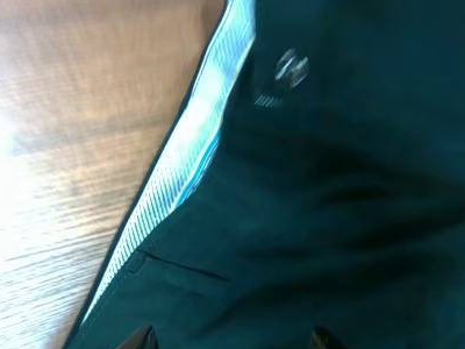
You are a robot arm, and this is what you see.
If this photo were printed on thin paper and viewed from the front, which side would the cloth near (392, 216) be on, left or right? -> Right
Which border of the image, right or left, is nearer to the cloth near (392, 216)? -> Right
